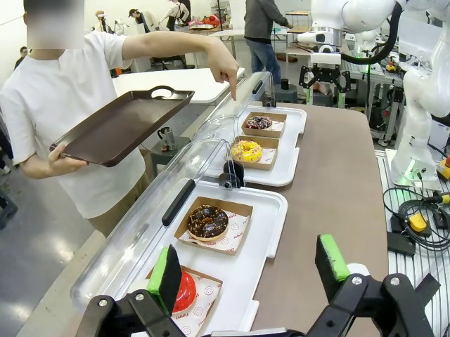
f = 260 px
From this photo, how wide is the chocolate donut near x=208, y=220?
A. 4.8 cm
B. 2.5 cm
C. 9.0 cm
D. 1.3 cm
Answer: C
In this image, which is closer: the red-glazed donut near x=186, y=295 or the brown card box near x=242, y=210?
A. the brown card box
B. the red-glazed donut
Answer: B
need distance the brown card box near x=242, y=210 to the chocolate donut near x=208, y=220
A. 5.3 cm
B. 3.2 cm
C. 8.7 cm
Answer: C
